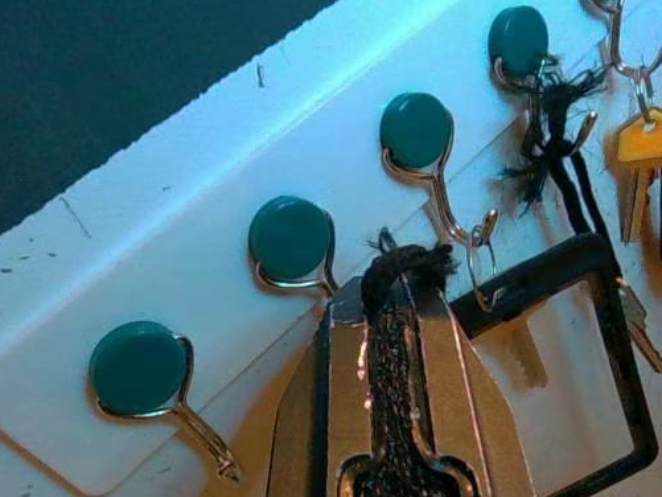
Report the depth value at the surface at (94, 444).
Around 11.8 cm
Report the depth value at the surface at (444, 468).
Around 6.5 cm
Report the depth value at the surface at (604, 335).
Around 17.6 cm
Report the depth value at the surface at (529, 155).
Around 15.9 cm
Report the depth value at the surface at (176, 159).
Around 11.6 cm
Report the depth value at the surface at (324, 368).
Around 8.0 cm
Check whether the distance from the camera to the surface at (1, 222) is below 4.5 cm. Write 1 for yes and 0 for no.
0
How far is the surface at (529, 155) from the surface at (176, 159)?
Around 10.2 cm
